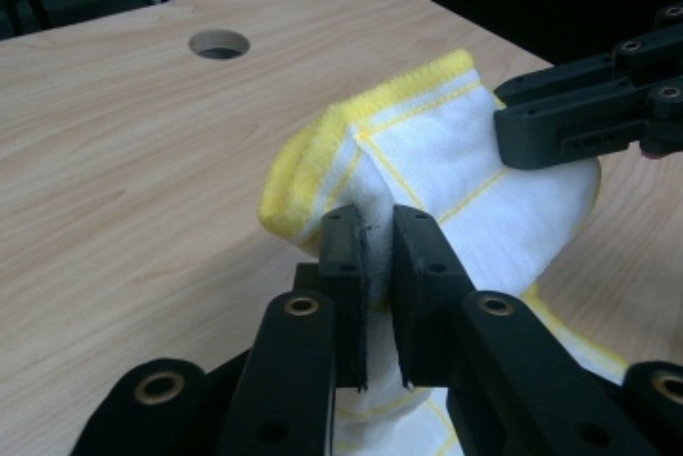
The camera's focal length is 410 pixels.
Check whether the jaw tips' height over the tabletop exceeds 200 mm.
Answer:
nope
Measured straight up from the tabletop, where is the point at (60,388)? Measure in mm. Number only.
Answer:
0
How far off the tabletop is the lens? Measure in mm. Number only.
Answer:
186
